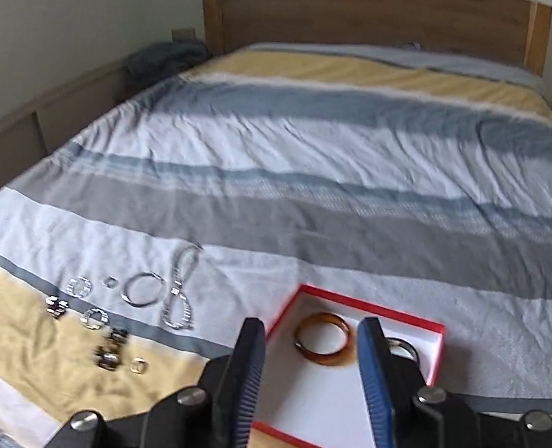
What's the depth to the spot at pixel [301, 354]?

439 millimeters.

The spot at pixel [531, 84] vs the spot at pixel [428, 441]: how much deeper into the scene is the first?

1141 millimeters.

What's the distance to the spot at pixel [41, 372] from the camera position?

416 millimeters.

